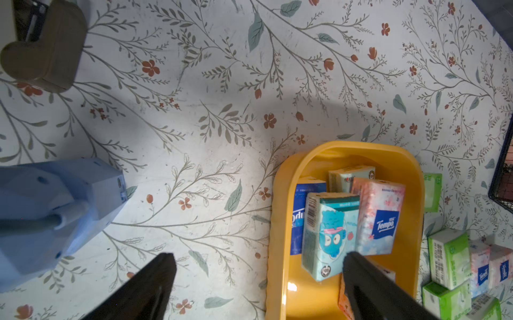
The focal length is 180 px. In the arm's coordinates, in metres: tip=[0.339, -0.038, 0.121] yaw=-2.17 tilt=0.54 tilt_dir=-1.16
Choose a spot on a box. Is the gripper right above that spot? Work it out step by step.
Box: at (447, 243)
Where the gripper would land: (226, 208)
Offset right in the picture ~ 0.329 m
Offset up in the picture ~ -0.073 m
Picture right, in the arm's axes = (cos(yaw), sin(yaw)) = (cos(-2.17), sin(-2.17)) = (-0.564, -0.826)
Picture up, in the arm's axes = (-sin(yaw), cos(yaw)) = (0.826, -0.564)
Move = offset right * picture right + offset up * picture up = 0.329 * (-0.564, -0.826) + (-0.073) * (0.826, -0.564) = (-0.246, -0.231) m
Goal = tip + move = (0.339, -0.038) + (-0.246, -0.231) = (0.093, -0.269) m
Distance to move = sqrt((-0.246)**2 + (-0.231)**2) = 0.337 m
Lined up (within 0.02 m)? 0.337 >= 0.02, so no
